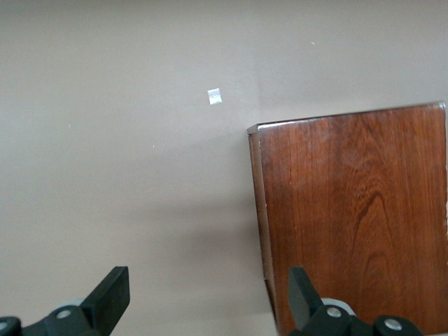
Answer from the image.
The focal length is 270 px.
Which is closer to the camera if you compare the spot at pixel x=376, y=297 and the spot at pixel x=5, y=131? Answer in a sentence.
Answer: Measured from the camera, the closer of the spot at pixel x=376, y=297 and the spot at pixel x=5, y=131 is the spot at pixel x=376, y=297.
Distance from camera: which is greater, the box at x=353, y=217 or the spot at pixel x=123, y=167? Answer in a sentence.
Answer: Of the box at x=353, y=217 and the spot at pixel x=123, y=167, the more distant from the viewpoint is the spot at pixel x=123, y=167.
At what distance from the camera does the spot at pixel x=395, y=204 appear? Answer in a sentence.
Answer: The range from the camera to the spot at pixel x=395, y=204 is 37.8cm.
